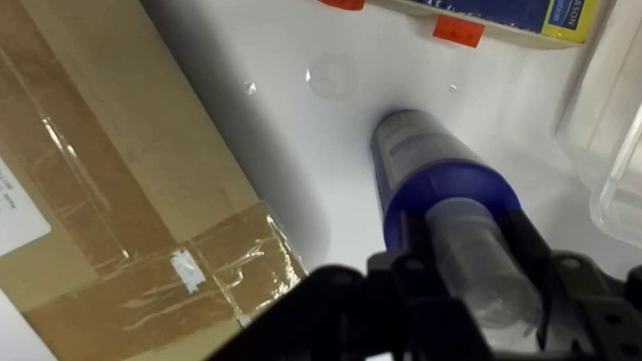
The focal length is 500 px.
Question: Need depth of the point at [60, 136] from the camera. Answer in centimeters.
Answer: approx. 25.5 centimeters

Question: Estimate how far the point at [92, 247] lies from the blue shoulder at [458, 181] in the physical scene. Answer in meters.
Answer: approx. 0.197 meters

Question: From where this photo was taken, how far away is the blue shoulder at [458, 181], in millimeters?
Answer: approx. 170 millimeters

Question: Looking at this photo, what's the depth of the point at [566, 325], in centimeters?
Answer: approx. 10.3 centimeters

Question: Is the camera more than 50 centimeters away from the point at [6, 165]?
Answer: no

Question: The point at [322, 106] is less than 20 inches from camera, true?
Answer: yes

